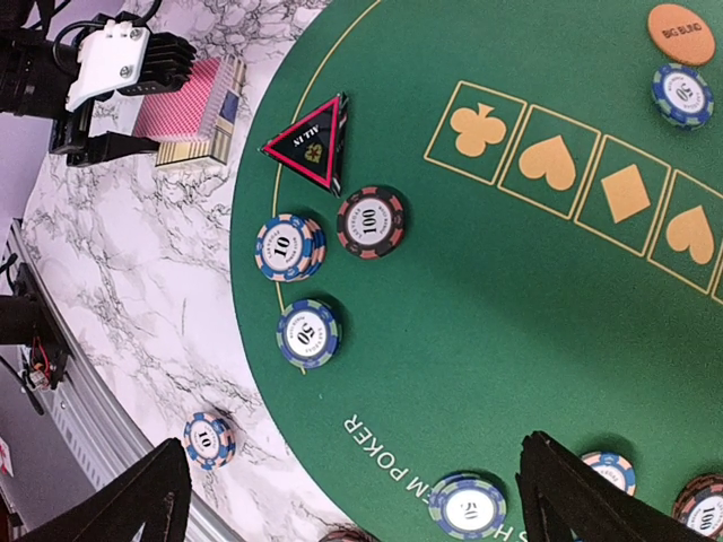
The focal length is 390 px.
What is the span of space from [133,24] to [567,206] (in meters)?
0.274

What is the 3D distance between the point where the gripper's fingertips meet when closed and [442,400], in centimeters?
11.4

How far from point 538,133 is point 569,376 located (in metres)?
0.130

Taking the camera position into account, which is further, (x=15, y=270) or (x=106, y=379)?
(x=15, y=270)

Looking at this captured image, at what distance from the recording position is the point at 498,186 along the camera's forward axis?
196mm

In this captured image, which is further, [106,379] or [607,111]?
[106,379]

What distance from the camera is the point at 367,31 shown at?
0.238 meters

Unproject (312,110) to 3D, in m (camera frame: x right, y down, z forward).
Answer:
(-0.027, -0.106, 0.247)

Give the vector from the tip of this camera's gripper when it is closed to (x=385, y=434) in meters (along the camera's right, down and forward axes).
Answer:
(0.017, 0.041, 0.112)

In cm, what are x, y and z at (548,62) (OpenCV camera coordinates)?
(11.6, -12.2, 18.9)

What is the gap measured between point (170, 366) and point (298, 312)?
0.136m

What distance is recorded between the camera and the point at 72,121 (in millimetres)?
205

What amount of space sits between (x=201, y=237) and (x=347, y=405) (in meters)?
0.162

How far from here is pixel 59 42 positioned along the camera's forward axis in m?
0.180

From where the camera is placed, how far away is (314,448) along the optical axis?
22.1 centimetres

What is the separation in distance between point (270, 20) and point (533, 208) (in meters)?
0.257

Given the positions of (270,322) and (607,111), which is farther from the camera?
(270,322)

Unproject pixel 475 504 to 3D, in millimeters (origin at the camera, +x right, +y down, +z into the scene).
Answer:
(65, 126, 175)

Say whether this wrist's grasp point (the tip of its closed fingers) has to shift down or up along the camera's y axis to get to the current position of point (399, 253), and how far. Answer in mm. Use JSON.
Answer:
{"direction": "up", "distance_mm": 60}

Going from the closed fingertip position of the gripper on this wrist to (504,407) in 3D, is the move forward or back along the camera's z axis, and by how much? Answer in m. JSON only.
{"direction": "forward", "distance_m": 0.089}

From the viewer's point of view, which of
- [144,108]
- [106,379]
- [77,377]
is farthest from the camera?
[77,377]

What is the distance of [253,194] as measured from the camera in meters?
0.257

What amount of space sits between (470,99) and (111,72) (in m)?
0.215

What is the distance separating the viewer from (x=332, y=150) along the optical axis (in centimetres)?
22.6

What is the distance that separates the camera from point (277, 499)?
0.230 meters

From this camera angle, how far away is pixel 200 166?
274mm

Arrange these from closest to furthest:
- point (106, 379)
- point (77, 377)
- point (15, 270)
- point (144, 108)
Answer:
point (144, 108) → point (106, 379) → point (77, 377) → point (15, 270)
